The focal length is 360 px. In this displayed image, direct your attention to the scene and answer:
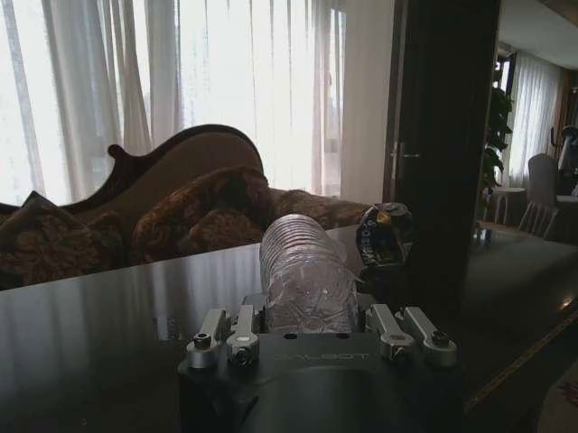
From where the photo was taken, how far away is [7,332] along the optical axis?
345mm

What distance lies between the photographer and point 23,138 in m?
1.855

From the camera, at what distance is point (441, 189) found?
246.2cm

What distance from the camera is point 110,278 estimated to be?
1.622 ft

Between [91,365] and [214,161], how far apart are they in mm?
1594

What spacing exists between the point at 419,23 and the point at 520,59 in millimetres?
3221

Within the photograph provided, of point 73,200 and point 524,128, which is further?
point 524,128

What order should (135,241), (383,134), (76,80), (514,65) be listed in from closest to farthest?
(135,241), (76,80), (383,134), (514,65)

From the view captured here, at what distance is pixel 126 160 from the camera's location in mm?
1644

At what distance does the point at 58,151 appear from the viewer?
6.412ft

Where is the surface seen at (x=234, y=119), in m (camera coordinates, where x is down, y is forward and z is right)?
(-0.728, 2.594, -0.403)

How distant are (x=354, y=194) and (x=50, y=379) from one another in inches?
95.29

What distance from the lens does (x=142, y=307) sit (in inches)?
16.00

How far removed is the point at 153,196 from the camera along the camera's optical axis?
5.416ft

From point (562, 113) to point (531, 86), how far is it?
0.727m

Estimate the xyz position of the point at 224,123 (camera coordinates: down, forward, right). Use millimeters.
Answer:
(-688, 2543, -467)

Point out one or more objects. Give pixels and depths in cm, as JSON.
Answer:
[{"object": "can", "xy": [382, 234], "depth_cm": 53.5}]

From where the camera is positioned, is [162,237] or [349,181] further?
[349,181]
